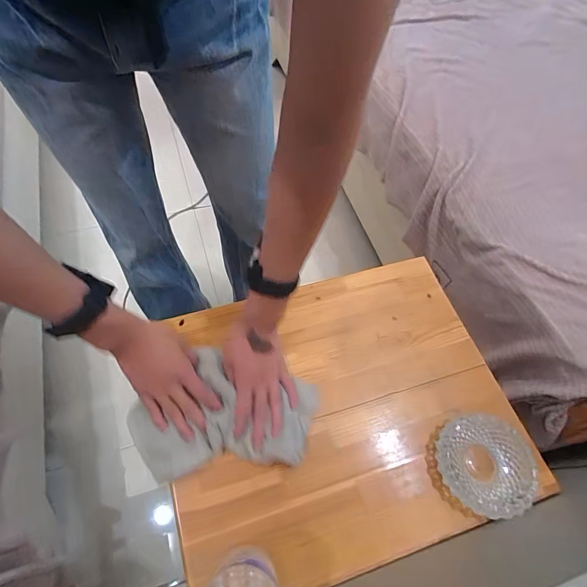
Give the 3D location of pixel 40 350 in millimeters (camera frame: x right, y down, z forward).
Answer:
(-738, 168, 997)

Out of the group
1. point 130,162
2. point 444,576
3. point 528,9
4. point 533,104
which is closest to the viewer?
point 444,576

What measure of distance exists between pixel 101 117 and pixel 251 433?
1.602 ft

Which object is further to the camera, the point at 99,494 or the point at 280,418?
the point at 99,494

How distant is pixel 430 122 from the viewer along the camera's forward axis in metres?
1.077

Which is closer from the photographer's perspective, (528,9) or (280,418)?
(280,418)

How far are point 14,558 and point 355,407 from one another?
66.1 cm

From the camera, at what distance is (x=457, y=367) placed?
576mm

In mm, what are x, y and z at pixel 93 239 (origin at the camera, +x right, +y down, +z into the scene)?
(-820, -218, 1430)

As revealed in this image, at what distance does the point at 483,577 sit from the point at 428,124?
105.5 cm

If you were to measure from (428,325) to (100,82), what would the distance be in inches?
23.60

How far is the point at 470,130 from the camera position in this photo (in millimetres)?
1060

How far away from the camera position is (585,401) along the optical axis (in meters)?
0.682

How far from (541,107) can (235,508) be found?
4.776 ft

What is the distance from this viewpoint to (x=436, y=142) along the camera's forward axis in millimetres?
1010

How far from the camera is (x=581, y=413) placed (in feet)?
2.277

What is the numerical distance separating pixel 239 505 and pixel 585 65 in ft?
5.734

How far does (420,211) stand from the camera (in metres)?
1.002

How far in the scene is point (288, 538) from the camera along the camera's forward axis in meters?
0.436

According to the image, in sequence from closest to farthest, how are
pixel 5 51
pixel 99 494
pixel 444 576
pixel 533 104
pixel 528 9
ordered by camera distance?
pixel 5 51
pixel 444 576
pixel 99 494
pixel 533 104
pixel 528 9

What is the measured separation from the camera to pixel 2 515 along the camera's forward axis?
609 millimetres

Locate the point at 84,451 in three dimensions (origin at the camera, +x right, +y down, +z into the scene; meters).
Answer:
(-0.595, 0.451, 0.968)

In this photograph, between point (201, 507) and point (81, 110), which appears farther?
point (81, 110)
